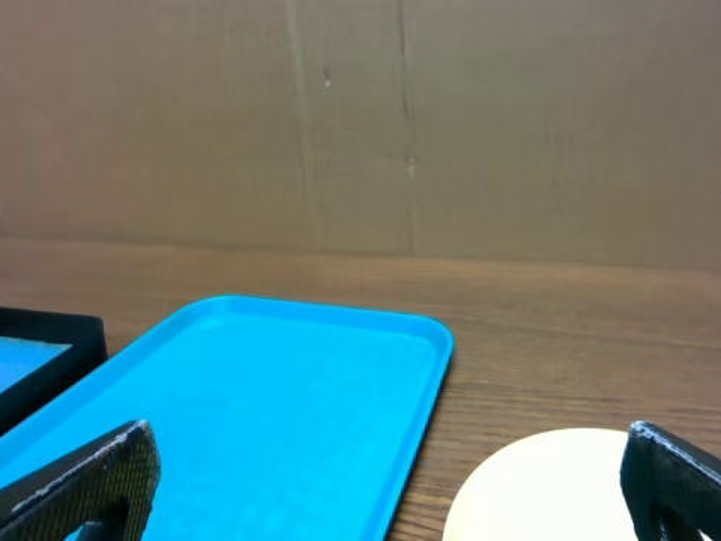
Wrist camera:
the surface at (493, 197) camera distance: 585 millimetres
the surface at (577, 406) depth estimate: 356 millimetres
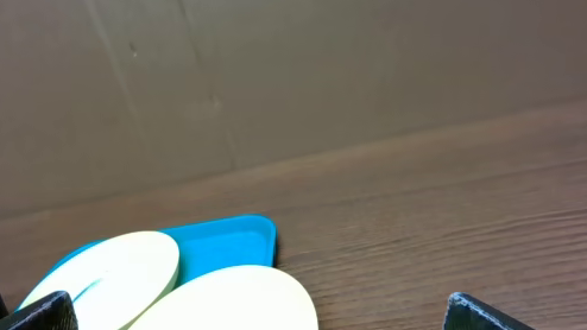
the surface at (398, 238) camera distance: 392 millimetres
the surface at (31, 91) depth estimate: 615 millimetres
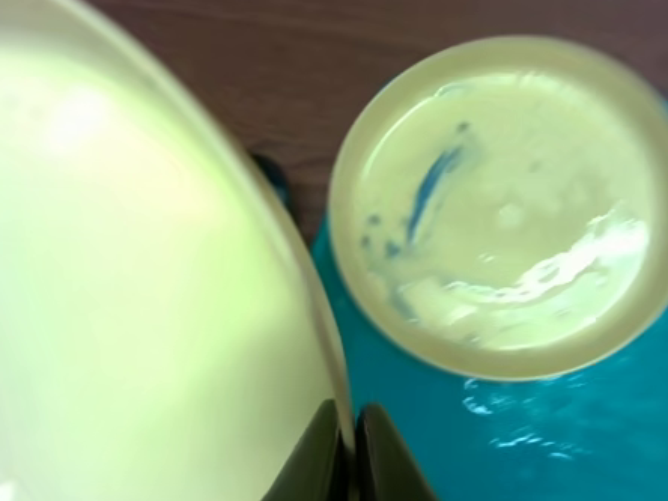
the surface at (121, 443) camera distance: 113 millimetres
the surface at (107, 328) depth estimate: 104 millimetres
